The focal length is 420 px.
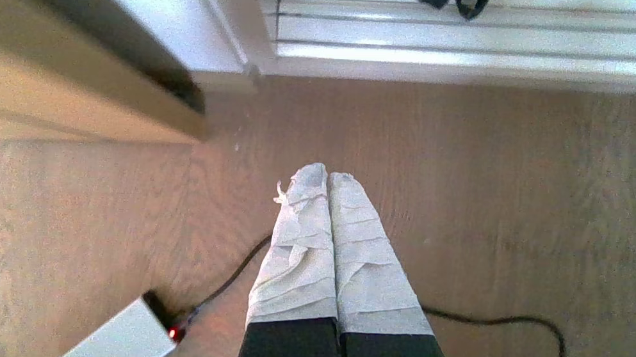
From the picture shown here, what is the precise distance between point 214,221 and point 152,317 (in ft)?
0.61

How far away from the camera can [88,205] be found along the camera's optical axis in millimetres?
694

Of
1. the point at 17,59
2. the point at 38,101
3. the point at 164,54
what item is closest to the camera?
the point at 17,59

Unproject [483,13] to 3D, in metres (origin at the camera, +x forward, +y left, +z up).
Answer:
(0.664, -0.250, 0.250)

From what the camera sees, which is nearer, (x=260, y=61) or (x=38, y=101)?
(x=38, y=101)

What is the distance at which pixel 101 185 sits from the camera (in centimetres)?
69.6

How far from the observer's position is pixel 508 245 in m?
0.72

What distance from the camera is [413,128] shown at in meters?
0.72

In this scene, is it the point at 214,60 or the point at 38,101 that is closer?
the point at 38,101

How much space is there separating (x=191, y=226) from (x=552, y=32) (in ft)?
2.13

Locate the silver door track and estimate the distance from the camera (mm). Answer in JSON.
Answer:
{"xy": [449, 32], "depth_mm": 658}

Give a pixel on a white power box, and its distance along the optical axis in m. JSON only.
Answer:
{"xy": [110, 352], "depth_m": 0.635}

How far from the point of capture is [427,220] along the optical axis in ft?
2.33

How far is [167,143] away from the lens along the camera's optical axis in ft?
2.31

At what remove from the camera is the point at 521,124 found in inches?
28.61

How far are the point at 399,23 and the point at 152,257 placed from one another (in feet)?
1.83

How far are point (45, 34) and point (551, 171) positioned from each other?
73.7 cm

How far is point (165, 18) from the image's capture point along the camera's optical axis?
1.524 ft

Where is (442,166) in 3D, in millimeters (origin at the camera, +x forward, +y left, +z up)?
(718, -208, 20)
